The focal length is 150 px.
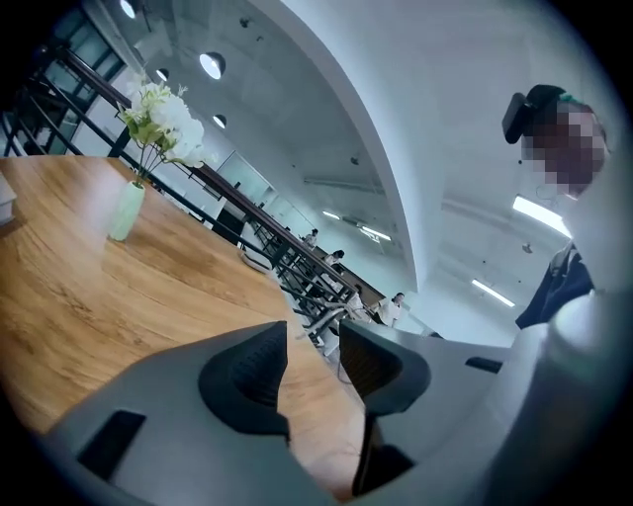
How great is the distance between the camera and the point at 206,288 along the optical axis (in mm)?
334

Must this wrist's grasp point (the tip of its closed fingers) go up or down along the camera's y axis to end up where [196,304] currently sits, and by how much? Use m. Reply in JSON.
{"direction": "down", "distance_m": 0.064}

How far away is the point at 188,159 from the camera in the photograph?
0.171 meters

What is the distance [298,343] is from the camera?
0.427 meters

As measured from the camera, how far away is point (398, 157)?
1275mm

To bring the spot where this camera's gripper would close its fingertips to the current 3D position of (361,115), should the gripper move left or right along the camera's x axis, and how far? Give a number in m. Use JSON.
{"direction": "right", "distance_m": 0.381}

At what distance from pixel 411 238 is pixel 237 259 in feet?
8.070

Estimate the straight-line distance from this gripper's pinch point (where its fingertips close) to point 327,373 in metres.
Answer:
0.412

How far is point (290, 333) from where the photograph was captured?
1.469 ft

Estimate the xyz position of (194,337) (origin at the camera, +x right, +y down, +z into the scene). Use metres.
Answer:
(-0.212, 0.154, 0.201)

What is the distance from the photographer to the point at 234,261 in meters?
0.599

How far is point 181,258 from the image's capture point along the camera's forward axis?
334 millimetres

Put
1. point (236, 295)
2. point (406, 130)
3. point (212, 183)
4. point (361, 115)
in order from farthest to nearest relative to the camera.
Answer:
point (406, 130)
point (361, 115)
point (212, 183)
point (236, 295)

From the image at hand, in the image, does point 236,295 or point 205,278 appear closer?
point 205,278

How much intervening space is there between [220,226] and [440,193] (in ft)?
11.066

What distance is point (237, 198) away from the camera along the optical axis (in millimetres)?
806

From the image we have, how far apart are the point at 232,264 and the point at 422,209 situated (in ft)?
8.488

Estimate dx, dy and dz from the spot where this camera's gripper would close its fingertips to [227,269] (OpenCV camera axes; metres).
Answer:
(-0.322, 0.014, 0.390)

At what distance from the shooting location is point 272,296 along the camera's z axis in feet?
1.939

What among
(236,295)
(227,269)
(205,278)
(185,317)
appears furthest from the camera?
(227,269)

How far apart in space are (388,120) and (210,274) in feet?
5.634

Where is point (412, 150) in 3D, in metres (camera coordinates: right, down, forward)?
(1.139, -1.163, 1.358)

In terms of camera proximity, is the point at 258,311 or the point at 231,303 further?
the point at 258,311

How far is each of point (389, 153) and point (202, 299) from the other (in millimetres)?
1679

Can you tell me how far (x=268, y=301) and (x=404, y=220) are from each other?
201.6 centimetres

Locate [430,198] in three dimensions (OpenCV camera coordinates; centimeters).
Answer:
(193.2, -88.0, 205.0)

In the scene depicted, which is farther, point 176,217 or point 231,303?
point 176,217
